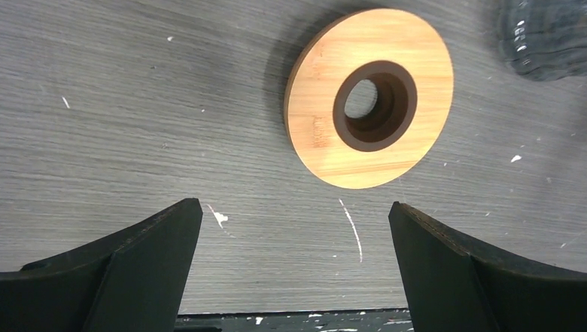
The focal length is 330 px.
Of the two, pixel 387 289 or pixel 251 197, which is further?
pixel 387 289

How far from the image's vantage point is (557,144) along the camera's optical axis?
31.6cm

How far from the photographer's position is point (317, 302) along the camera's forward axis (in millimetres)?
316

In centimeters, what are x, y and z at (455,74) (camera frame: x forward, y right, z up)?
(25.0, 12.6, 7.1)

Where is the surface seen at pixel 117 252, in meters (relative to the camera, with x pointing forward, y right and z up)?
(0.085, -0.046, -0.023)

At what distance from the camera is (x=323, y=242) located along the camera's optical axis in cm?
28.6

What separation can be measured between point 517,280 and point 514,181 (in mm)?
316

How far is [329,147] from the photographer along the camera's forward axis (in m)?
0.22

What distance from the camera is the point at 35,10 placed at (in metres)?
0.17

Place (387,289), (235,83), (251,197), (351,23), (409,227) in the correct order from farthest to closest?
(387,289) > (251,197) > (235,83) > (351,23) > (409,227)

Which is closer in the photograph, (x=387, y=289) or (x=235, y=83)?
(x=235, y=83)

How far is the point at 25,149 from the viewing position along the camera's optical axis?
0.629 ft

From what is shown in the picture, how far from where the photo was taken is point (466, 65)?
0.819ft

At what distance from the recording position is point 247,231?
25.9 cm

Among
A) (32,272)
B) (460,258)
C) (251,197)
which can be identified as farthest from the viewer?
(251,197)

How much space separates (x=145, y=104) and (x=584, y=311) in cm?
21.1

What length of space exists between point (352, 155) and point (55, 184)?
192 millimetres

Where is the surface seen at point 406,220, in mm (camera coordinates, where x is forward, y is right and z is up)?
(124, 44, -21)

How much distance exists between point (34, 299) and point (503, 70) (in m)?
0.32

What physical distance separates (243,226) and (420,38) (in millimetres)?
182

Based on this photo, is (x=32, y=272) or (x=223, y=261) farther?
(x=223, y=261)

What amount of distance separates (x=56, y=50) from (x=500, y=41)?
0.29 m

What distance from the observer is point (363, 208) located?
28.2cm
